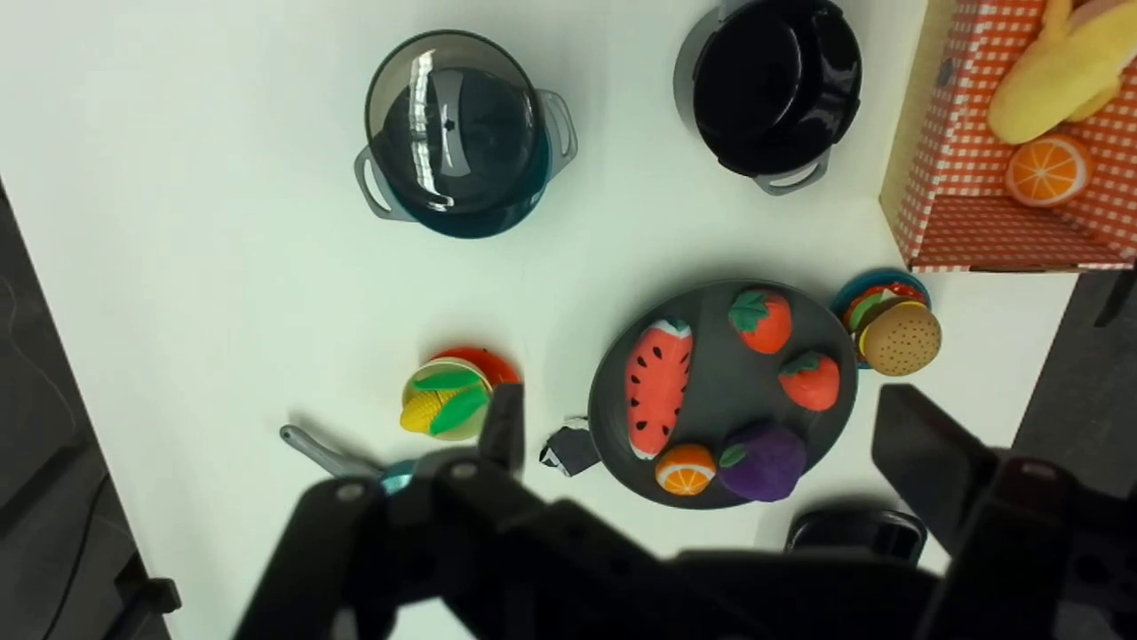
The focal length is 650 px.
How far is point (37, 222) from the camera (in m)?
0.506
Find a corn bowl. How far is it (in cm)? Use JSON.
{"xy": [437, 399], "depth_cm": 55.3}
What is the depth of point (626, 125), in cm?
51.1
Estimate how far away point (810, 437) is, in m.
0.633
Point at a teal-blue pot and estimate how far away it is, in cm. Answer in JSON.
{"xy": [484, 220], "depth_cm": 44.3}
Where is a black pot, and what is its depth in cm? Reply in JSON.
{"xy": [773, 84], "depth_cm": 49.9}
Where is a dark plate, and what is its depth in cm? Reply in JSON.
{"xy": [613, 401], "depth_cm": 60.5}
